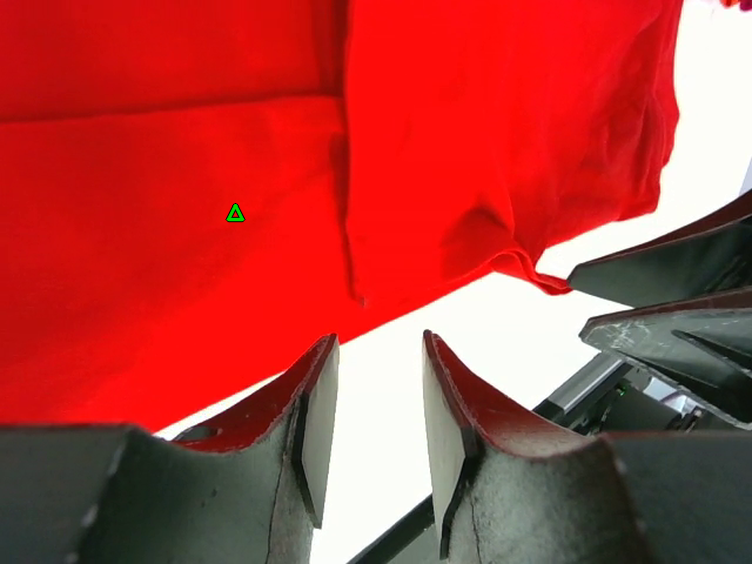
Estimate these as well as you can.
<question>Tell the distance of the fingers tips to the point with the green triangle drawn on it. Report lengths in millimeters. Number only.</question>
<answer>66</answer>
